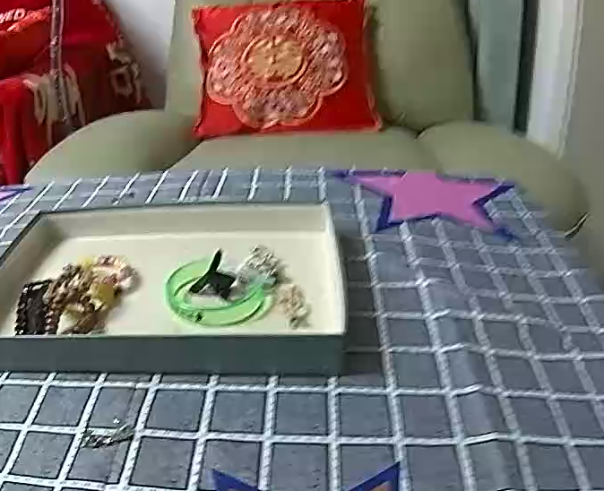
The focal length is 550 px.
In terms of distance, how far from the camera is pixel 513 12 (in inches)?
51.02

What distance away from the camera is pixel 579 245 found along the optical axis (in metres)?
1.407

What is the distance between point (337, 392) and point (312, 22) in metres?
1.076

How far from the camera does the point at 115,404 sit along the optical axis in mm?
330

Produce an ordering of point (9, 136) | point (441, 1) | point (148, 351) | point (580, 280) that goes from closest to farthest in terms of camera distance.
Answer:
point (148, 351) < point (580, 280) < point (9, 136) < point (441, 1)

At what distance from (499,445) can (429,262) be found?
0.723 ft

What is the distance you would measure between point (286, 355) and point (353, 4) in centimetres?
115.2

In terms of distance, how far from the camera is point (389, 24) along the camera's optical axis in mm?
1300

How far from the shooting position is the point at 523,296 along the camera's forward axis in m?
0.462

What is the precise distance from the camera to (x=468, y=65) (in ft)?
4.461

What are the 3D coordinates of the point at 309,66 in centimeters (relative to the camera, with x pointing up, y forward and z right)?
(40.5, 119.7, 2.5)

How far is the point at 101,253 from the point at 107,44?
1.348 metres

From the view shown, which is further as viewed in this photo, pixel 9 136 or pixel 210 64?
pixel 210 64

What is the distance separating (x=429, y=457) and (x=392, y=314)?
0.471 feet

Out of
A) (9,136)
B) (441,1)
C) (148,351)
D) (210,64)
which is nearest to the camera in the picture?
(148,351)

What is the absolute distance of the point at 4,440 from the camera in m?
0.298

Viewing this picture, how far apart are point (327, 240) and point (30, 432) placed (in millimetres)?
305

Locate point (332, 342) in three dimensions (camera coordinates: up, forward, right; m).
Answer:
(-0.061, 0.344, 0.020)

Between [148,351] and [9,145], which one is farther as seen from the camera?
[9,145]

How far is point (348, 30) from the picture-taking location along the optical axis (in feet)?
4.066

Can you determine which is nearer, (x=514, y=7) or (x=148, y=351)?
(x=148, y=351)

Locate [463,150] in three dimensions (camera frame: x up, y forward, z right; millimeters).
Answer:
(190, 1017, 307)

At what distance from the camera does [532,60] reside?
4.443 ft
